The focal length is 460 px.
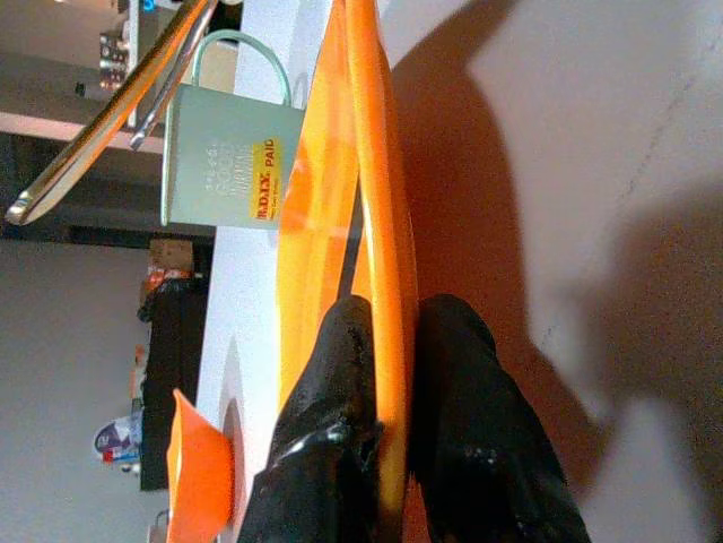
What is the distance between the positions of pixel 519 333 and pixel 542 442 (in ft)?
0.14

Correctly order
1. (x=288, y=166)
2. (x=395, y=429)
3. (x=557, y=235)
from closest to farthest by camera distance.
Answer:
(x=395, y=429), (x=557, y=235), (x=288, y=166)

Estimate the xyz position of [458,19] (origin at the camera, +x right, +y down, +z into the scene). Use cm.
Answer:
(3.0, -7.7, 14.1)

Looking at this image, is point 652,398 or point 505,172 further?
point 505,172

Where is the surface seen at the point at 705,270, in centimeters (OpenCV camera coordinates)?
(5.3, 0.1, 7.0)

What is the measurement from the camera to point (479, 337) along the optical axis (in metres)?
0.07

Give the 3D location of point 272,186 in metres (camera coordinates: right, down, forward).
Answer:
(-0.052, -0.047, 0.268)

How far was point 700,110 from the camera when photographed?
0.241 feet

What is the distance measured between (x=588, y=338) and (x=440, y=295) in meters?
0.03

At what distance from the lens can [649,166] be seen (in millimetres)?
80

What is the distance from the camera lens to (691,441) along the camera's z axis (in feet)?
0.23

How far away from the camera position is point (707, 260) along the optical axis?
0.07 m

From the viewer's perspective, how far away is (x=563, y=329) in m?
0.09

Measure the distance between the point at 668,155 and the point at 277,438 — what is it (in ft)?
0.26

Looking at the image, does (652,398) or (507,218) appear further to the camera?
(507,218)

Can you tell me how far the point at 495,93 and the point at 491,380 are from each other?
3.35 inches

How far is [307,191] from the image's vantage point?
0.20 meters

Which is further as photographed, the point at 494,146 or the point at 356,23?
the point at 494,146

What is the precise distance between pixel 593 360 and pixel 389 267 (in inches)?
1.84

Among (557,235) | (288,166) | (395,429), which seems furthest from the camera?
(288,166)

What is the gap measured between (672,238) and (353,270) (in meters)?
0.08

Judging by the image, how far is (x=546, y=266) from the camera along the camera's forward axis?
0.10 meters

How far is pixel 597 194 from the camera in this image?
0.09 metres
